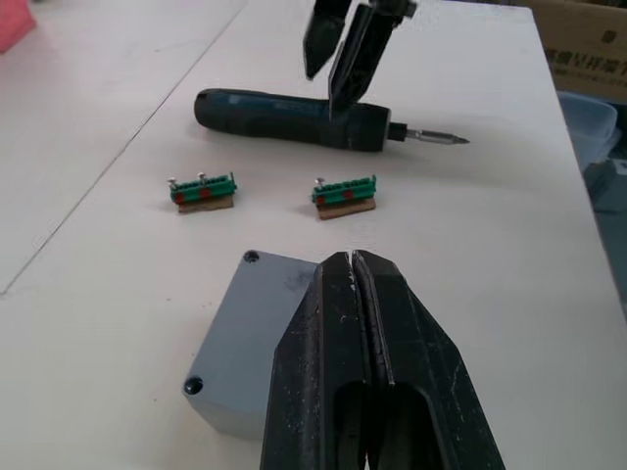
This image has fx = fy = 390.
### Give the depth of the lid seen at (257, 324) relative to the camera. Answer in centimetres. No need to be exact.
That's 17 centimetres.

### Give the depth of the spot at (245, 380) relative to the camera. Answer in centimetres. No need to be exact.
That's 15 centimetres.

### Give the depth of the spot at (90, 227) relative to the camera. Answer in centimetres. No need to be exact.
That's 29 centimetres.

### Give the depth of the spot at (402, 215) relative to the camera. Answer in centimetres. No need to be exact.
That's 29 centimetres.

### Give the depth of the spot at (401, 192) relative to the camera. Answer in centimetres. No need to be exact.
That's 31 centimetres.

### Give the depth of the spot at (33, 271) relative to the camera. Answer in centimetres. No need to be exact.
That's 26 centimetres.

